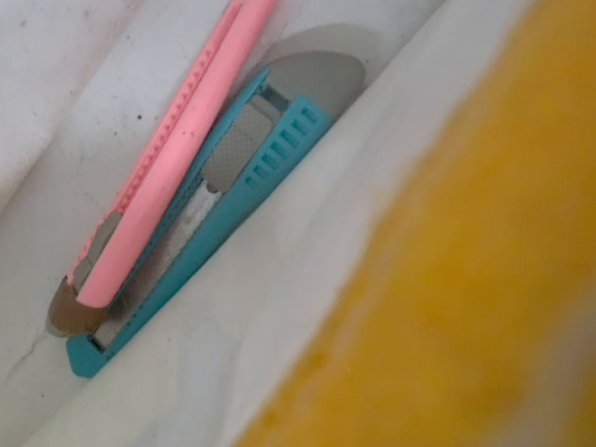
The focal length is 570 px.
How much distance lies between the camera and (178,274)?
231 mm

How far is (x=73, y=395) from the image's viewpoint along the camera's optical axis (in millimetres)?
240

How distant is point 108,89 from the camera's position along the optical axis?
242mm

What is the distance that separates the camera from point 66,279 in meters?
0.236

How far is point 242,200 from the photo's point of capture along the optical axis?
0.743ft

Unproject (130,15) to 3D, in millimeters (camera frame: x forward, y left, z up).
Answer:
(238, 72, 82)

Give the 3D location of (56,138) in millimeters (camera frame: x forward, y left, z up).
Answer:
(246, 111, 37)

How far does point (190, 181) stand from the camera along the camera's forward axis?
0.761 ft

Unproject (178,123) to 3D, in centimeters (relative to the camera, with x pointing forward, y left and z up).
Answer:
(22.7, 4.9, 3.7)

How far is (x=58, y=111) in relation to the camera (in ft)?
0.774

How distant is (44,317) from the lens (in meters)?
0.246

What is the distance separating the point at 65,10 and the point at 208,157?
3.03 inches

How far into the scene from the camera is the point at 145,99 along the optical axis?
0.786ft
